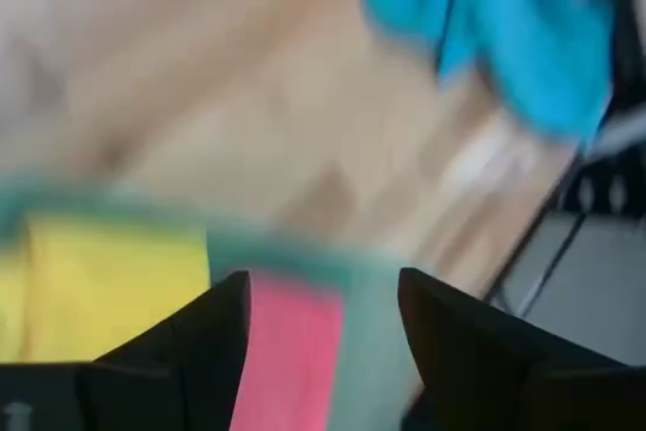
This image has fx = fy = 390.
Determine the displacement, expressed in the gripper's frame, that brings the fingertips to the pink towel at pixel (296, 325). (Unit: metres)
0.004 metres left, 0.116 metres down and 0.147 metres forward

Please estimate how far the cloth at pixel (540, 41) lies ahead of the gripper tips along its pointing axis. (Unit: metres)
0.324 metres

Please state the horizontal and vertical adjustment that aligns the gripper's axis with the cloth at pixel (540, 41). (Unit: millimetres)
241 millimetres right and 92 millimetres up

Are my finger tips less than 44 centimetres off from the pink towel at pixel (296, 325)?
yes

